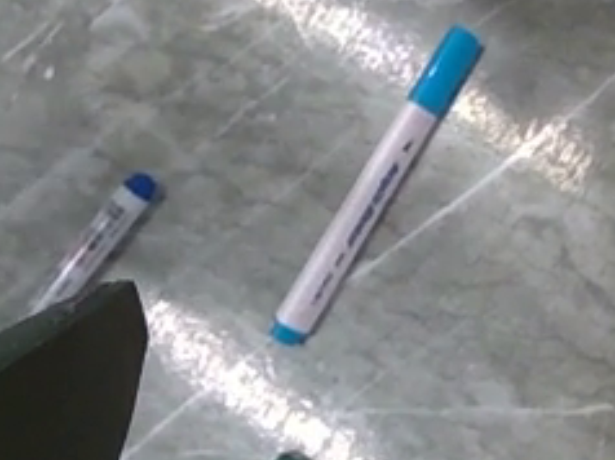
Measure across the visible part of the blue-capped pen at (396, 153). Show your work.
Real size: about 12.2 cm
Opposite edges: (281, 343), (470, 34)
Size in the image = sqrt((470 - 281)^2 + (343 - 34)^2) = 362 px
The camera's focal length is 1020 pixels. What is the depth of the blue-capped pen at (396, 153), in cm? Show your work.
Distance = focal length * real size / size in the image = 1020 * 12.2 / 362 = 34.4 cm
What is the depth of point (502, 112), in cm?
34.5
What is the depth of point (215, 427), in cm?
35.3
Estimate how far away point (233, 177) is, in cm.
36.6
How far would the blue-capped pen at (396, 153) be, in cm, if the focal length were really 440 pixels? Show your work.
Distance = focal length * real size / size in the image = 440 * 12.2 / 362 = 14.8 cm
